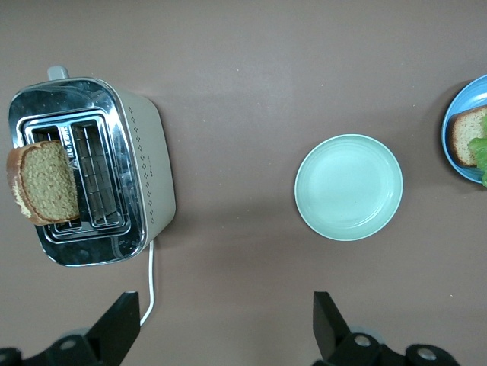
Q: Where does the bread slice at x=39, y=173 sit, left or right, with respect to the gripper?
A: left
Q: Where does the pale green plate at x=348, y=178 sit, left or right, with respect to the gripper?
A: right
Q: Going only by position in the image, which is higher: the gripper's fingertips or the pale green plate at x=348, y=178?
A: The pale green plate at x=348, y=178
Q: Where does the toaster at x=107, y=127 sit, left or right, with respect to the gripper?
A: left
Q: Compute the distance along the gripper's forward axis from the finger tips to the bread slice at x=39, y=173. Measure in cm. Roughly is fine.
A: 20
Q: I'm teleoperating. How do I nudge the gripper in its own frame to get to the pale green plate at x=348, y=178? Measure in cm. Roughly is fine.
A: 20 right; 4 up; 40 forward
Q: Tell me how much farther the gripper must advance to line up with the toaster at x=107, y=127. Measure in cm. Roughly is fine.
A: 22
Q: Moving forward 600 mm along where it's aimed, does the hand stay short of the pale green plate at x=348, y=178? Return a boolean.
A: False
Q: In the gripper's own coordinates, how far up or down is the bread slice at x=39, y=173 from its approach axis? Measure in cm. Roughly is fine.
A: 6 up
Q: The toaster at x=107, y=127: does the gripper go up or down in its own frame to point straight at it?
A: up
